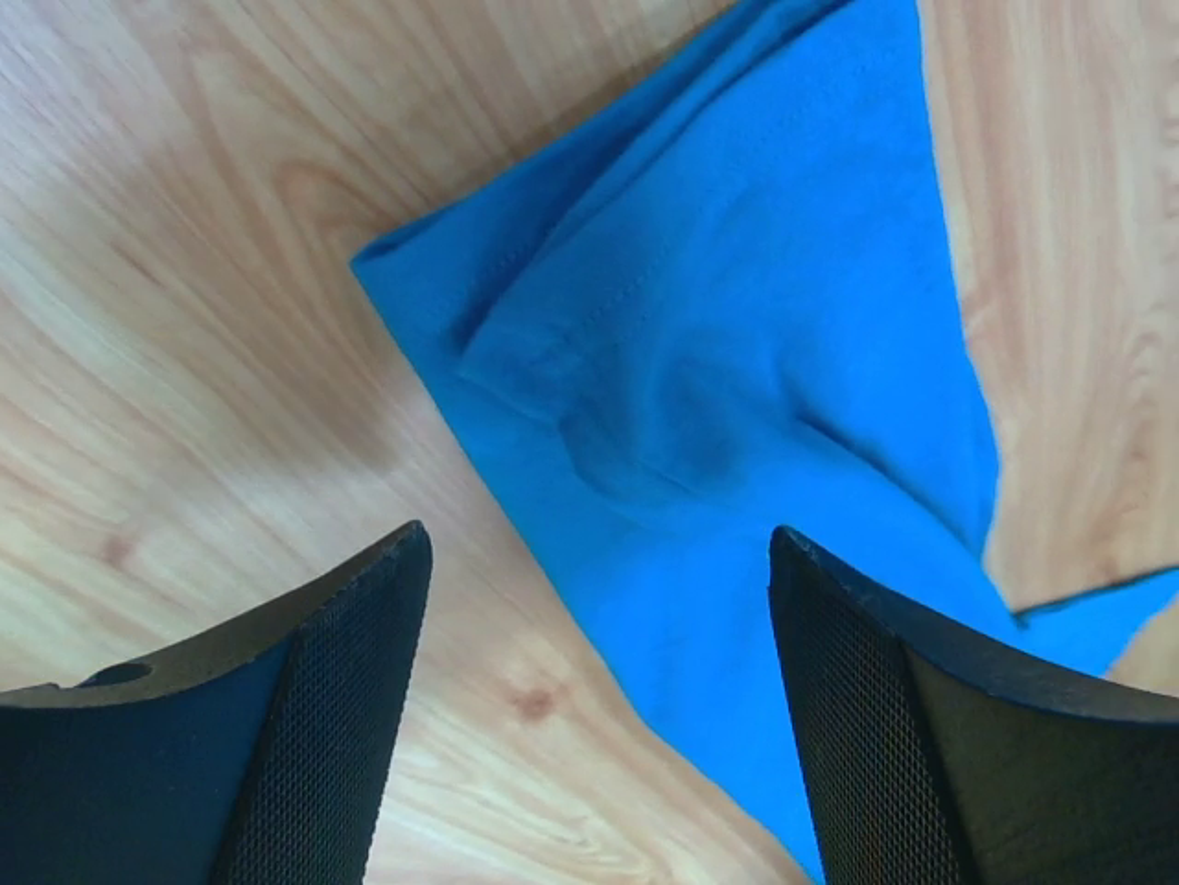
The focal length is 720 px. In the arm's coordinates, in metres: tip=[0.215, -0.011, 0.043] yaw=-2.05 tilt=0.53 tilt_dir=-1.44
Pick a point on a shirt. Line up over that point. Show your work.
Shirt: pixel (737, 369)
Going straight down, the gripper lands at: (541, 469)
Offset right in the image ≈ 0.050 m
Offset up in the image ≈ 0.018 m
Image right, in the arm's axes = (cos(yaw), sin(yaw)) = (cos(-2.05), sin(-2.05)) = (-0.461, -0.887)
Image up, in the arm's axes = (-sin(yaw), cos(yaw)) = (0.887, -0.461)
Move = offset right * image right + offset up * image up = 0.050 * (-0.461, -0.887) + 0.018 * (0.887, -0.461) = (-0.007, -0.053) m
Target = tip + move = (0.215, -0.011) + (-0.007, -0.053) = (0.208, -0.064) m
Distance to move = sqrt((-0.007)^2 + (-0.053)^2) = 0.053 m
Lined up before the move (within 0.02 m)? 0.053 >= 0.02, so no
